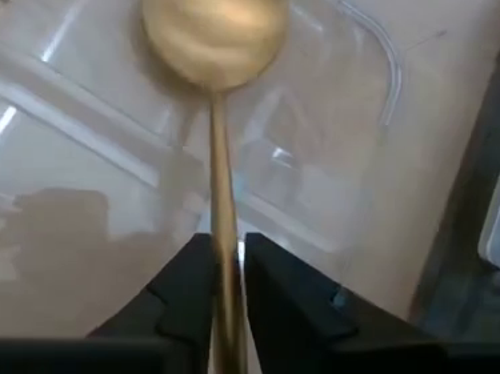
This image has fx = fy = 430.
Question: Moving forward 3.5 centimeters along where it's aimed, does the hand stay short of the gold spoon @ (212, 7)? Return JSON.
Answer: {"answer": true}

